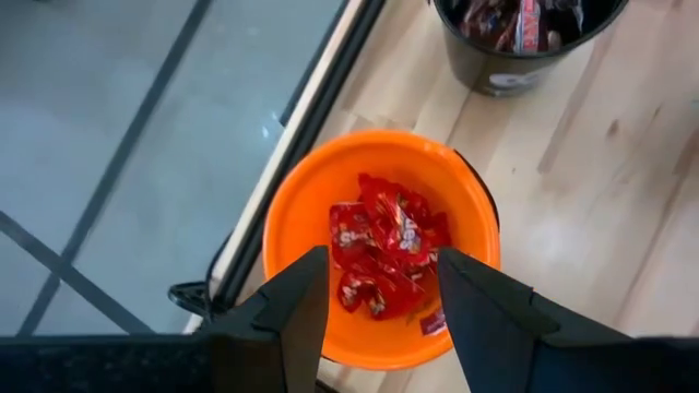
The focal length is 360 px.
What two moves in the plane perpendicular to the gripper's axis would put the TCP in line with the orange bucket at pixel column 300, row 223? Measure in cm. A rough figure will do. Left 5 cm / down 6 cm
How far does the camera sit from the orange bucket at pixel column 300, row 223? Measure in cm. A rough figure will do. 29 cm
